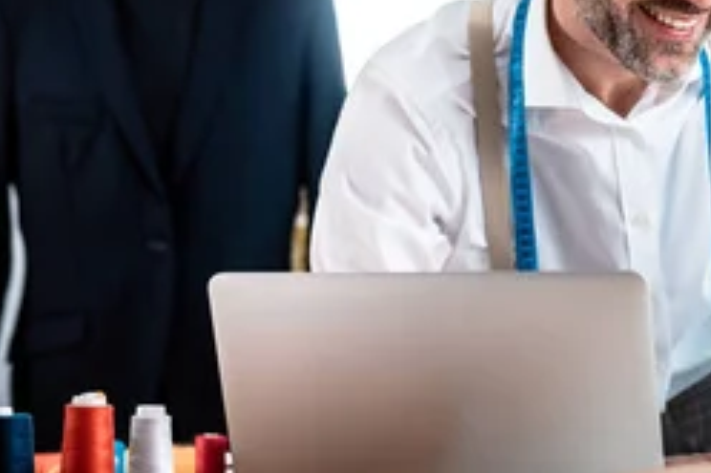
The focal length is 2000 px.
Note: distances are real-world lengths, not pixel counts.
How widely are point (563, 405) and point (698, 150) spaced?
0.88 m

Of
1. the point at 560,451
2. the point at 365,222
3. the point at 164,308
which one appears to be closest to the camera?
the point at 560,451

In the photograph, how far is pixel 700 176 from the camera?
2.09 meters

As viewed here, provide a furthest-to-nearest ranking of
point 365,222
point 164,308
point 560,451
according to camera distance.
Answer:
point 164,308 > point 365,222 > point 560,451

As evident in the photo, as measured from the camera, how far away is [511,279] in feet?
4.21

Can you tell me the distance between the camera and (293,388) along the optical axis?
1345mm

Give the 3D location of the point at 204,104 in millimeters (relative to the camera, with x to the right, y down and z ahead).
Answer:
(-247, -217, 3310)

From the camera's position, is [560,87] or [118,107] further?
[118,107]

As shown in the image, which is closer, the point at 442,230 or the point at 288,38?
the point at 442,230

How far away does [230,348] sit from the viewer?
1.37 meters

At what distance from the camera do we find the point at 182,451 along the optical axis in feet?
6.52

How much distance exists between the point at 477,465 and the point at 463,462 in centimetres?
1

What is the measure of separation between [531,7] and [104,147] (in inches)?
55.4

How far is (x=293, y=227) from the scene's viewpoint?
3450 mm

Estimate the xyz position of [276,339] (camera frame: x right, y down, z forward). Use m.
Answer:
(-0.05, 0.07, 1.35)

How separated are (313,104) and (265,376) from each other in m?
2.02

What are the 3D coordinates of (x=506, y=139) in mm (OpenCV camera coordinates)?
(152, -98, 2016)

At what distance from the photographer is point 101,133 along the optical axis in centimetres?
336

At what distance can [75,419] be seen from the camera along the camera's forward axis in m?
1.60

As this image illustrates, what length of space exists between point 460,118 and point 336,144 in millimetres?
130

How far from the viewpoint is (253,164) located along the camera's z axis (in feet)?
10.9

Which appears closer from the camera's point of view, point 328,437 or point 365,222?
point 328,437

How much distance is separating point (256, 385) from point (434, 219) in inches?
26.8
